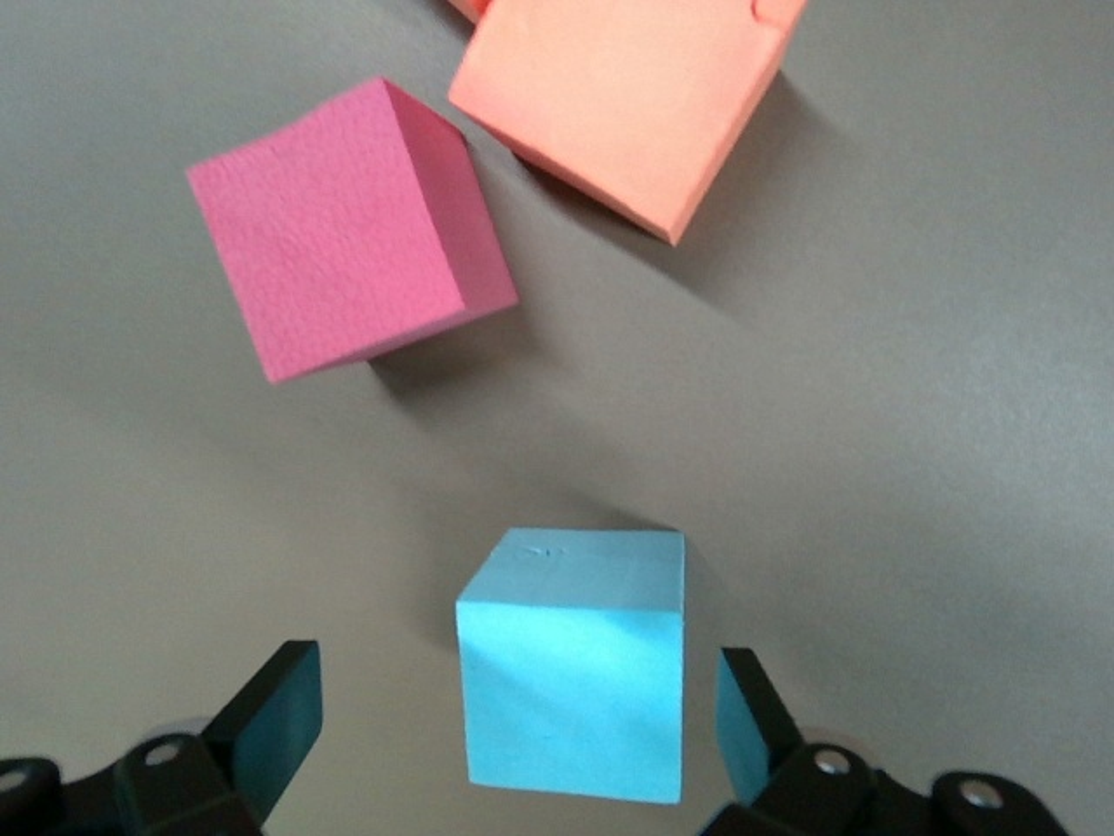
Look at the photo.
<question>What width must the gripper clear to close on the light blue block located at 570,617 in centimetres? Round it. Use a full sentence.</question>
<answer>The breadth of the light blue block located at 570,617 is about 6 centimetres.</answer>
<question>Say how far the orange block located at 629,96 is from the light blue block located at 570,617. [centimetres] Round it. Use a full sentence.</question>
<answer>The distance of the orange block located at 629,96 from the light blue block located at 570,617 is about 13 centimetres.</answer>
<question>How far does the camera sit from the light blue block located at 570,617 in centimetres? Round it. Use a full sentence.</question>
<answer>From where the picture was taken, the light blue block located at 570,617 is about 18 centimetres away.</answer>
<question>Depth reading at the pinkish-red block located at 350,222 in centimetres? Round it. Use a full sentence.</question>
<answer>The pinkish-red block located at 350,222 is at a depth of 17 centimetres.</answer>
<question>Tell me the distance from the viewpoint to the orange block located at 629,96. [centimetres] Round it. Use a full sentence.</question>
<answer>The distance from the camera to the orange block located at 629,96 is 15 centimetres.</answer>
